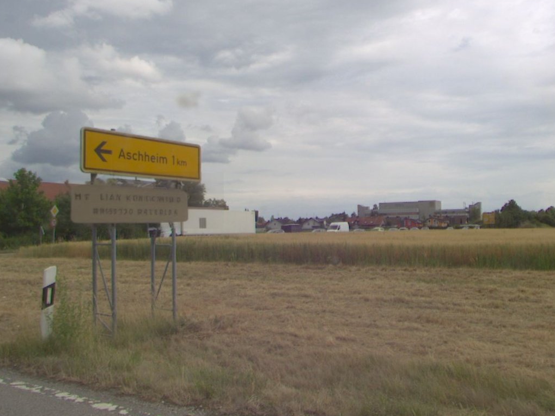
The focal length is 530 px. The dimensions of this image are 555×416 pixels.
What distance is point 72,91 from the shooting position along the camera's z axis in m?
7.43

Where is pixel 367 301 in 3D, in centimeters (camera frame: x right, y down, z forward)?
(197, 197, 1156)

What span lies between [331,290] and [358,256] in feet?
30.1

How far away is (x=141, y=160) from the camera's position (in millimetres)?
8189

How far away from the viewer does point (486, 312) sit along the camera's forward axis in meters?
9.67

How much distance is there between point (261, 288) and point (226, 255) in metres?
11.1

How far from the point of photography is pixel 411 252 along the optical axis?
818 inches

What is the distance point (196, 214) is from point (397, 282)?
7.65 metres

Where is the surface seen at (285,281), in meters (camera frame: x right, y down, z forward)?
(0.25, 2.05, 15.39)

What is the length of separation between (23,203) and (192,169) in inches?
2149

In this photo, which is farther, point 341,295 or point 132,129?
point 341,295

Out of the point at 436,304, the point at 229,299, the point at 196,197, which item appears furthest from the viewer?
the point at 229,299

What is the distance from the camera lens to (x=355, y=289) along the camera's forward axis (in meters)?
12.9

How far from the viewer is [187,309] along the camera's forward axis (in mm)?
11041

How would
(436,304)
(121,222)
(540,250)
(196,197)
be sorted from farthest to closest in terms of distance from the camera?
(540,250)
(436,304)
(196,197)
(121,222)

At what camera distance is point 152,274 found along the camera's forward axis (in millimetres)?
18834

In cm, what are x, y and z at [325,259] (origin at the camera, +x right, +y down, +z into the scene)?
(204, 209, 2247)

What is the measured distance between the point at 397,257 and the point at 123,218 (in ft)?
48.6

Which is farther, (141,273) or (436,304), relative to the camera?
(141,273)

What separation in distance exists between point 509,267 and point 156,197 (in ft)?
46.2

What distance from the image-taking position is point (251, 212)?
230ft

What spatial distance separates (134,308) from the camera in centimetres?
1111
